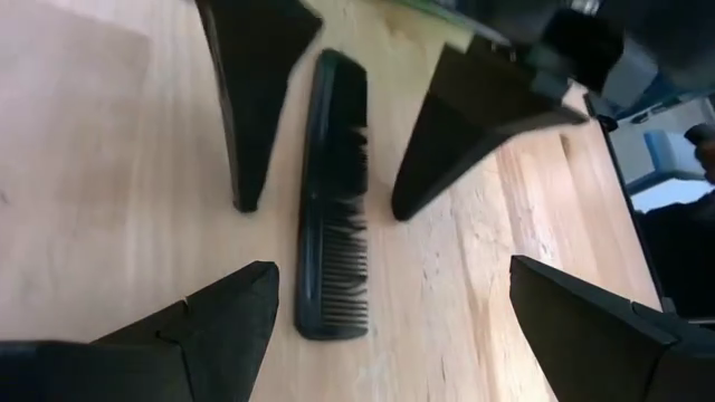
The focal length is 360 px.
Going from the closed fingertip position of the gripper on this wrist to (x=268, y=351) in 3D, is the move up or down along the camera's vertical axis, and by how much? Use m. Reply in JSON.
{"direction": "down", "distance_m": 0.028}

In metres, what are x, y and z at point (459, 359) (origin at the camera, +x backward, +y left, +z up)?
(-0.161, -0.044, -0.069)

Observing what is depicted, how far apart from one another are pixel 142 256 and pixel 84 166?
0.102 ft

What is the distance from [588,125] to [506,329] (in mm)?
247

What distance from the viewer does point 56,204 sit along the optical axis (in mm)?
98

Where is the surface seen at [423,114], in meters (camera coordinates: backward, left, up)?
(-0.151, -0.027, 0.038)

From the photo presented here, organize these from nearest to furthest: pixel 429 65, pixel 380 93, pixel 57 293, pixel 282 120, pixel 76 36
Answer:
pixel 57 293 < pixel 76 36 < pixel 282 120 < pixel 380 93 < pixel 429 65

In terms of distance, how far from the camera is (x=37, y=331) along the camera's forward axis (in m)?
0.09

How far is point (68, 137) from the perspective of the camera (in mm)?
105

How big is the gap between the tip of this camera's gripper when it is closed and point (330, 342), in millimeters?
42

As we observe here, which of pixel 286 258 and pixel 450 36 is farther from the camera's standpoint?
pixel 450 36

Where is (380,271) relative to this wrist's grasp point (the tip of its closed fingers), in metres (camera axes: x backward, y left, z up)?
(-0.042, 0.002, -0.009)

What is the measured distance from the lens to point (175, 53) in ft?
0.43

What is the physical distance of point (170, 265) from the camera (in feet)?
0.36

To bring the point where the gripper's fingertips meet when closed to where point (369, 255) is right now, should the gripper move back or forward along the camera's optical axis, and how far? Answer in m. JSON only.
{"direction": "forward", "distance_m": 0.041}

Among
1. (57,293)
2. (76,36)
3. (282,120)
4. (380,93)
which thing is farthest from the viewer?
(380,93)

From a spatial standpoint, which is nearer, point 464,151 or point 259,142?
point 259,142

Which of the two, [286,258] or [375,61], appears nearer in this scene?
[286,258]

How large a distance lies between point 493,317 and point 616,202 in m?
0.21

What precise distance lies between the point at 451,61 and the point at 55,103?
0.442ft

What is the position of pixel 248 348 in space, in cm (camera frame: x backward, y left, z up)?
(-8.3, 2.6, -3.3)

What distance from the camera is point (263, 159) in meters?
0.12

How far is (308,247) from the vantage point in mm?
134

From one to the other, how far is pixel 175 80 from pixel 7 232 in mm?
68

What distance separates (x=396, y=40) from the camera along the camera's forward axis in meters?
0.21

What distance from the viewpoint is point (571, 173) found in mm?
284

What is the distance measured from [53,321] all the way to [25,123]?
0.06m
